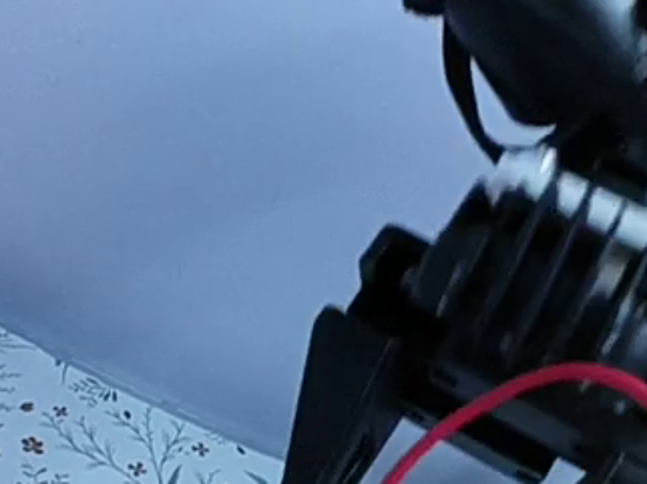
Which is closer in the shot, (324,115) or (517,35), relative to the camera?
(517,35)

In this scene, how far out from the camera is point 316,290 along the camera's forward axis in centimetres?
56.1

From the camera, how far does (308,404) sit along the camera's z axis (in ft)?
0.531

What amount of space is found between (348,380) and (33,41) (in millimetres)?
468

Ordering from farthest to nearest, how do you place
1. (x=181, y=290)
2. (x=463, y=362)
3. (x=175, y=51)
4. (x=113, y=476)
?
1. (x=181, y=290)
2. (x=175, y=51)
3. (x=113, y=476)
4. (x=463, y=362)

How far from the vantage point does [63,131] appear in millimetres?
535

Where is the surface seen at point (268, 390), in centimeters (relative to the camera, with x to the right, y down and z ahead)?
(-4.9, 13.2, 60.0)

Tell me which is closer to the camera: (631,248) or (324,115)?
(631,248)

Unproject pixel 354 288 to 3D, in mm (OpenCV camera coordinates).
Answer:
(25, 38, 556)

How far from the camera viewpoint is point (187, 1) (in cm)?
48.6

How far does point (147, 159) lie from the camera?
53.5cm

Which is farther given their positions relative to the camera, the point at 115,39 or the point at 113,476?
the point at 115,39

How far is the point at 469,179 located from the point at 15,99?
37.8cm

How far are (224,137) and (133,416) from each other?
234 mm

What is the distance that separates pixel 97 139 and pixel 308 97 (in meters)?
0.178

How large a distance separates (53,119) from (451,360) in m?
0.468

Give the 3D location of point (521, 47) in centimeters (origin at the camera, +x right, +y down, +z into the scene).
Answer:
(5.4, -5.3, 17.5)

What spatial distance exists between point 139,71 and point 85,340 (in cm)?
25.3

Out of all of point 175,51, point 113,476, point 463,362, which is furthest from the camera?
point 175,51

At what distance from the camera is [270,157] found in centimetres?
52.4

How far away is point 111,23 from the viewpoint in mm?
498

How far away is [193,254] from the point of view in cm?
56.0

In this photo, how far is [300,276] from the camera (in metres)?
0.558
